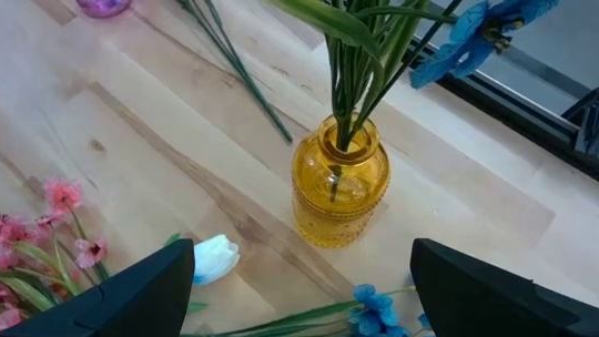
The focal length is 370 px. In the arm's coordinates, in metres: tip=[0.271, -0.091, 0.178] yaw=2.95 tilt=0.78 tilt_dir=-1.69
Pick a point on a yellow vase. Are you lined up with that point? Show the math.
Yellow vase: pixel (339, 179)
Spot straight below the gripper: (316, 324)
Error right in the picture: about 0.017 m
Error up in the picture: about 0.076 m
Picture right, in the arm's axes = (cos(yaw), sin(yaw)) = (cos(2.95), sin(2.95)) = (-0.982, 0.190)
Picture up, in the arm's axes = (-sin(yaw), cos(yaw)) = (-0.190, -0.982)
Move = error right * picture right + error up * picture up = 0.017 * (-0.982, 0.190) + 0.076 * (-0.190, -0.982) = (-0.031, -0.071) m
New position = tip + move = (0.271, -0.091) + (-0.031, -0.071) = (0.240, -0.162) m
Distance to move = sqrt((-0.031)^2 + (-0.071)^2) = 0.077 m
Lined up (within 0.02 m)? 0.077 >= 0.02, so no
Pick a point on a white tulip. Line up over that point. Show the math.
White tulip: pixel (216, 254)
Spot straight below the gripper: (316, 324)
Error right in the picture: about -0.076 m
Error up in the picture: about 0.050 m
Picture right, in the arm's axes = (cos(yaw), sin(yaw)) = (cos(2.95), sin(2.95)) = (-0.982, 0.190)
Picture up, in the arm's axes = (-sin(yaw), cos(yaw)) = (-0.190, -0.982)
Move = error right * picture right + error up * picture up = -0.076 * (-0.982, 0.190) + 0.050 * (-0.190, -0.982) = (0.065, -0.064) m
New position = tip + move = (0.271, -0.091) + (0.065, -0.064) = (0.336, -0.155) m
Distance to move = sqrt(0.065^2 + (-0.064)^2) = 0.091 m
Lined up before the move (within 0.02 m)? 0.091 >= 0.02, so no
